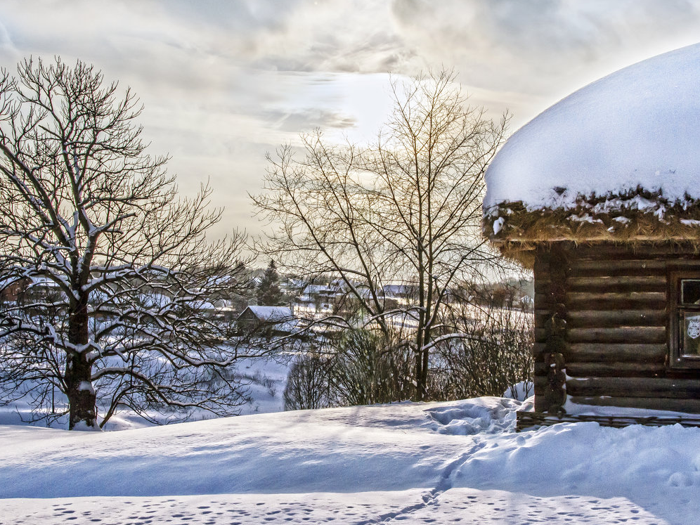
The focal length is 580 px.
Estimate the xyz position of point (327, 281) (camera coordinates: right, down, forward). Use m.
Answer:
(-0.70, 0.58, 18.06)

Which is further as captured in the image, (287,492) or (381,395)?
(381,395)

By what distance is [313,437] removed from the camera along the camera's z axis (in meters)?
7.05

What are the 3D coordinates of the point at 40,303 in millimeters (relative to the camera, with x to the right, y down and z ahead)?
(-6986, 935, 13398)

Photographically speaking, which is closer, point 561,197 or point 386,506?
point 386,506

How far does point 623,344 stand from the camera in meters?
7.57

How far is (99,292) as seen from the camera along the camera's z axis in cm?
1479

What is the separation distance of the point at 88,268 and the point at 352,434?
9.28m

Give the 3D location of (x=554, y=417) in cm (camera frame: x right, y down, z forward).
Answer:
(266, 202, 757)

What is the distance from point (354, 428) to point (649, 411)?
379 cm

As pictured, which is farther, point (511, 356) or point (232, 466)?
point (511, 356)

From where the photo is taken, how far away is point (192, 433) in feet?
24.9

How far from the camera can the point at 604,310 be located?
7654 millimetres

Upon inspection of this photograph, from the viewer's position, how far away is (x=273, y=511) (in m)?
4.73

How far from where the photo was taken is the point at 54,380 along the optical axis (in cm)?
1536

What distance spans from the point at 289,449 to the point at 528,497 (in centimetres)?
263

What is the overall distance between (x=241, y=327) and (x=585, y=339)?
33.0ft

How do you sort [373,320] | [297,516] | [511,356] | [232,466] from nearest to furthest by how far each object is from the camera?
[297,516], [232,466], [373,320], [511,356]

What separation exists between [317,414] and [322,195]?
9957mm

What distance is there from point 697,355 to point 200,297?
1081 centimetres

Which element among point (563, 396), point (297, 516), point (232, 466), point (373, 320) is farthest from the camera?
point (373, 320)

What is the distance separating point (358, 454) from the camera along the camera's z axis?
20.7 feet

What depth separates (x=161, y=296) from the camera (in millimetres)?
15330
